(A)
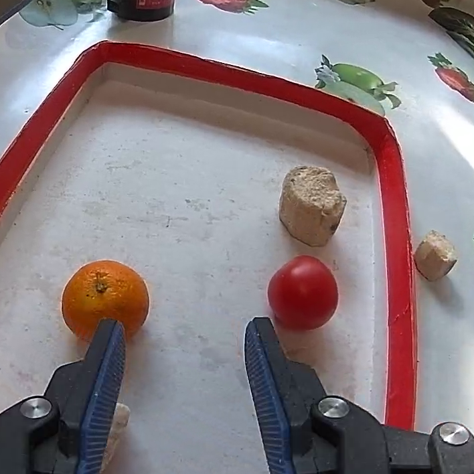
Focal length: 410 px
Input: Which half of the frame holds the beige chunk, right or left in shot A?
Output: right
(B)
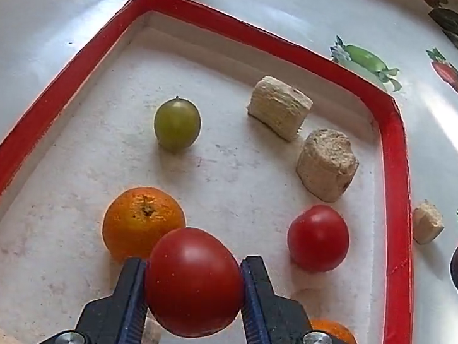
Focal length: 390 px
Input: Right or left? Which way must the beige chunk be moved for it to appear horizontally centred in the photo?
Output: left
